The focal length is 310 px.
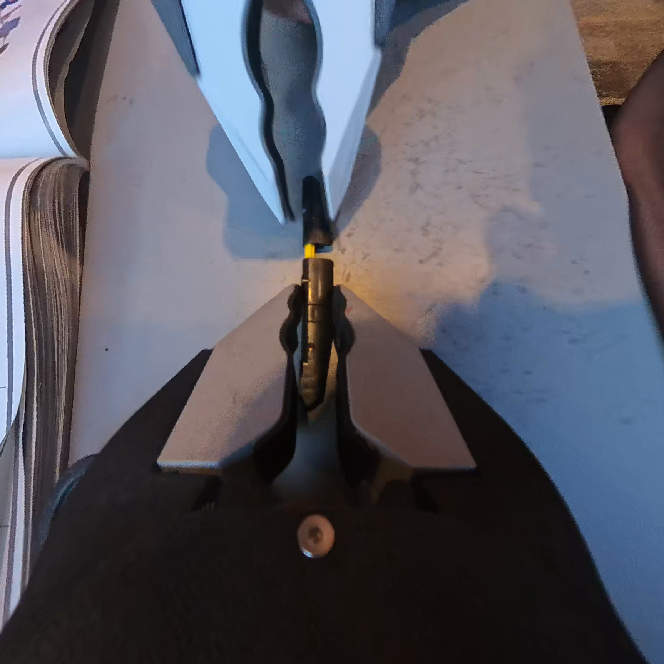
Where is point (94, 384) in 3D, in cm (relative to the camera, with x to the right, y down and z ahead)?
(-11.3, 2.5, 14.3)

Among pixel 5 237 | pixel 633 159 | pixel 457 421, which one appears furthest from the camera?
pixel 633 159

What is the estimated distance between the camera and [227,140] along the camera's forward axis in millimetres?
170

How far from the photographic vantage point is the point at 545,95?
6.99 inches

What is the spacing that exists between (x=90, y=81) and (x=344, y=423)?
0.829 ft

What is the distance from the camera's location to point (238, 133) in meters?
0.122

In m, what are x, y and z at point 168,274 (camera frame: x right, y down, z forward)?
(-0.085, -0.030, 0.154)

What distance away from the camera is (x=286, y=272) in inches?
6.13

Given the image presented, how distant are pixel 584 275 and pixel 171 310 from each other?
20.5 cm

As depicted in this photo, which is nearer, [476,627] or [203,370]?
[476,627]

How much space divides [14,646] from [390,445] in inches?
2.54

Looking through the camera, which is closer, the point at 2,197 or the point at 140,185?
the point at 2,197

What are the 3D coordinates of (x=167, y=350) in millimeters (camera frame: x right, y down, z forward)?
(-80, 8, 147)

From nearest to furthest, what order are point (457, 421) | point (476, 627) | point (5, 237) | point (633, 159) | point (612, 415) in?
point (476, 627) → point (457, 421) → point (5, 237) → point (612, 415) → point (633, 159)

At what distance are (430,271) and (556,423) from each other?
0.087 meters

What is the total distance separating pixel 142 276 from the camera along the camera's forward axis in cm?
15.4

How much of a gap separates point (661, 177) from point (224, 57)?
0.211 meters

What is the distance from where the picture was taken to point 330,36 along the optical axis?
10.4 cm

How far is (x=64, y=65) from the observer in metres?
0.155

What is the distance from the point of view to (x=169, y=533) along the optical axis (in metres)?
0.050

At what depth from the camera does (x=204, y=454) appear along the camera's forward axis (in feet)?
0.216

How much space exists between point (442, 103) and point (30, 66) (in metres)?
0.212
